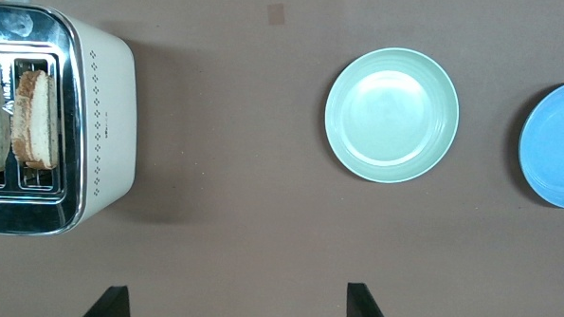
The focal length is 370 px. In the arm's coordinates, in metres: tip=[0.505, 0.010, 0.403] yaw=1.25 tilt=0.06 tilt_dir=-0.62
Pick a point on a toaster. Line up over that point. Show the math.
Toaster: at (7, 38)
Going straight down, the gripper lands at: (262, 156)
Error right in the image ≈ -0.254 m
Error up in the image ≈ 0.153 m
Image right, in the arm's axes = (cos(yaw), sin(yaw)) = (cos(1.25), sin(1.25)) = (0.315, 0.949)
Image up, in the arm's axes = (-sin(yaw), cos(yaw)) = (-0.949, 0.315)
Move = error right × image right + error up × image up = -0.254 × (0.315, 0.949) + 0.153 × (-0.949, 0.315) = (-0.225, -0.193) m
New position = tip + move = (0.505, 0.010) + (-0.225, -0.193) = (0.280, -0.183) m
Length of the move = √((-0.225)² + (-0.193)²) = 0.296 m
Already lined up (within 0.02 m)? 0.296 ≥ 0.02, so no
